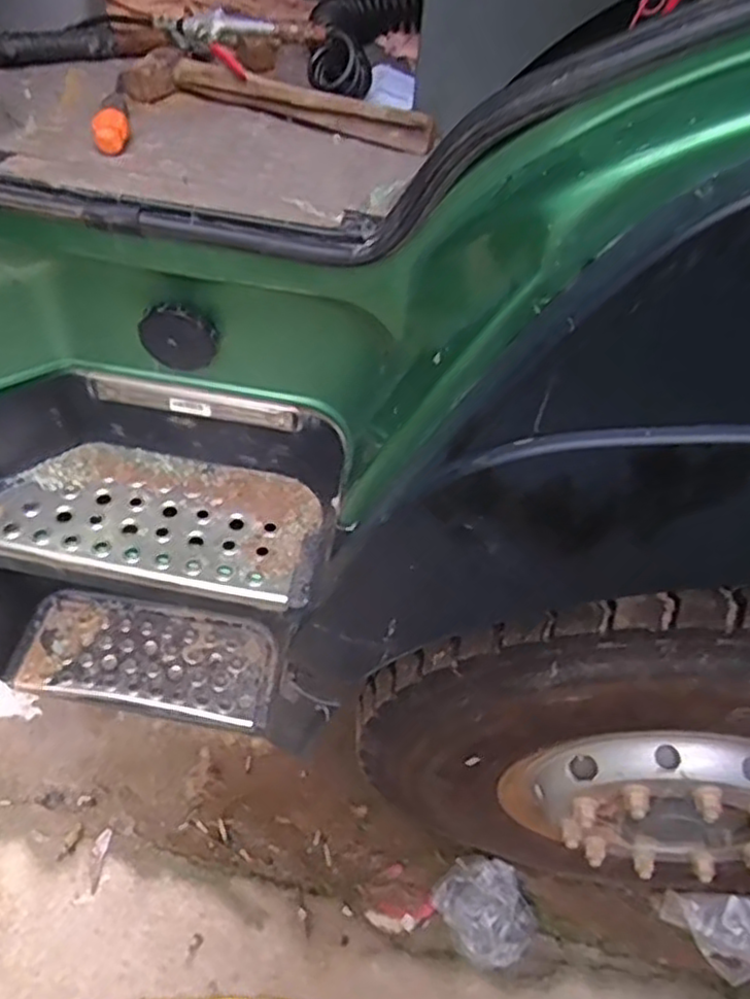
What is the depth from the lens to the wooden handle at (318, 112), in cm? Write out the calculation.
Opposite edges: (173, 75), (434, 137)
Physical size parallel to the image plane: about 29.0 cm
Size in pixels = sqrt((434 - 173)^2 + (137 - 75)^2) = 268 px
Focal length: about 710 px
Depth = focal length * physical size / size in pixels = 710 * 29.0 / 268 = 76.8 cm
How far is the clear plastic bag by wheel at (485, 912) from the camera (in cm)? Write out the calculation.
Opposite edges: (458, 859), (516, 963)
Physical size parallel to the image plane: about 26.0 cm
Size in pixels = sqrt((516 - 458)^2 + (963 - 859)^2) = 119 px
Depth = focal length * physical size / size in pixels = 710 * 26.0 / 119 = 155.1 cm
